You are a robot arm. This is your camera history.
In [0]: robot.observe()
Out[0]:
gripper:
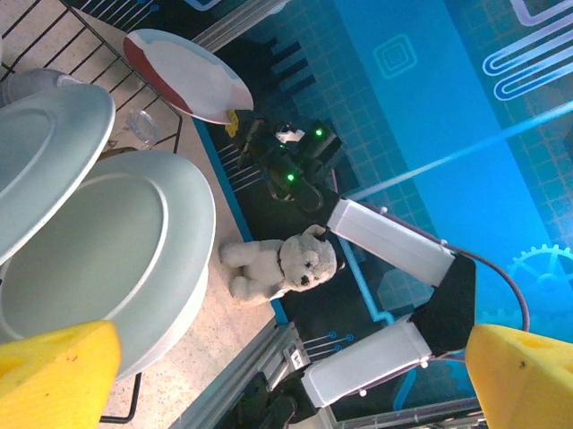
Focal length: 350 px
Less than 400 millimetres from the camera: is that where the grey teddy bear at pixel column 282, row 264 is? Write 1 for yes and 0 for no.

0

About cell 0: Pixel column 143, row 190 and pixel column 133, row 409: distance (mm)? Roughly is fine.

approx. 201 millimetres

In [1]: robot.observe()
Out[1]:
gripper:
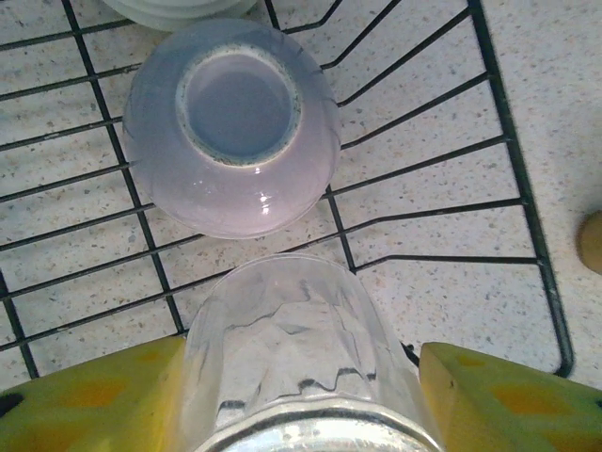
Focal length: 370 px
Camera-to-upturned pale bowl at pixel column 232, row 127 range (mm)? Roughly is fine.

approx. 148 millimetres

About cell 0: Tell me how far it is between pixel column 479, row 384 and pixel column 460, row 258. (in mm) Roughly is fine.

approx. 396 millimetres

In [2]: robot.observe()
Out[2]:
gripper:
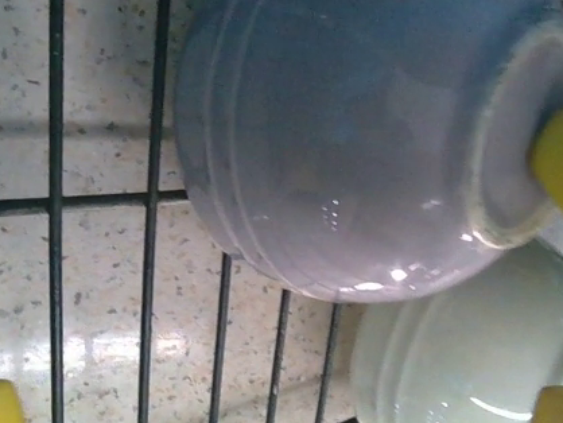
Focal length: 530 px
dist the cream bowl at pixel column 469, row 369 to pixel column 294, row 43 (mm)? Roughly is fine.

approx. 124 millimetres

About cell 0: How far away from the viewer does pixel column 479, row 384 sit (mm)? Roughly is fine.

approx. 88 millimetres

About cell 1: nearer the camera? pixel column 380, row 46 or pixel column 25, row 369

pixel column 25, row 369

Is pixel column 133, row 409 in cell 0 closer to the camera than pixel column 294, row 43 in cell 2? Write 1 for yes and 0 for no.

0

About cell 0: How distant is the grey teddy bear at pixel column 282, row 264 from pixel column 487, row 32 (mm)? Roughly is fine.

approx. 603 millimetres

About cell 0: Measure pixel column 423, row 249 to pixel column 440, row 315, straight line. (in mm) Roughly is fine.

approx. 87 millimetres

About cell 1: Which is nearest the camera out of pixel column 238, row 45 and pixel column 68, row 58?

pixel column 238, row 45

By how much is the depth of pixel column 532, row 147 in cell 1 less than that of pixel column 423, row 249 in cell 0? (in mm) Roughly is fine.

201 millimetres

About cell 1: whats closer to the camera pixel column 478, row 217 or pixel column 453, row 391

pixel column 453, row 391

